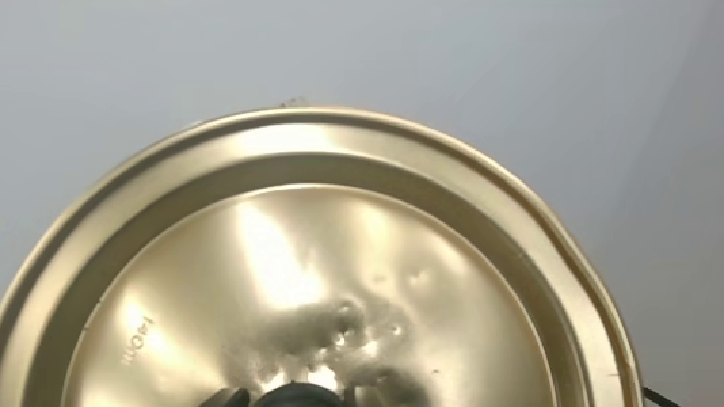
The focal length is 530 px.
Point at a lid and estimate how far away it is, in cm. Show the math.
Location: (331, 247)
Edges: (5, 297), (636, 371)
Apparent size = √((636 − 5)² + (371 − 297)²) = 635 px
Real size ≈ 16.3 cm
Distance = focal length × real size ÷ apparent size = 530 × 16.3 ÷ 635 = 13.6 cm
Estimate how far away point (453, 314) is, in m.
0.145
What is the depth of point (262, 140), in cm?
14.4
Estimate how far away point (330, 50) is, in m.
0.398
